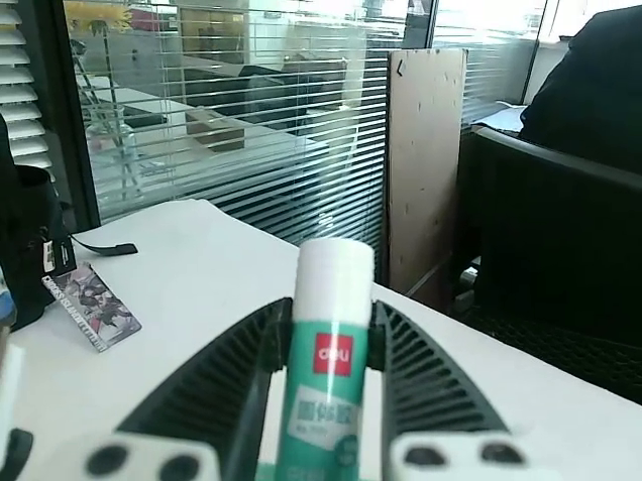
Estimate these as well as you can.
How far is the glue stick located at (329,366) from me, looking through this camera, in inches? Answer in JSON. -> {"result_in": 4.8}
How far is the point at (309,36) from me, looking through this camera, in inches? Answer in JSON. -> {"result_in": 38.6}
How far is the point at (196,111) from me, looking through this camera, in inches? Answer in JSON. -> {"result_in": 32.5}
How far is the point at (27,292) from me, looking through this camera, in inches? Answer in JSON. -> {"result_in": 17.7}
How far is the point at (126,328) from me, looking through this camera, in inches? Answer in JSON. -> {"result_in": 18.3}
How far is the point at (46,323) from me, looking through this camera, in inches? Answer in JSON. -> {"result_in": 18.5}
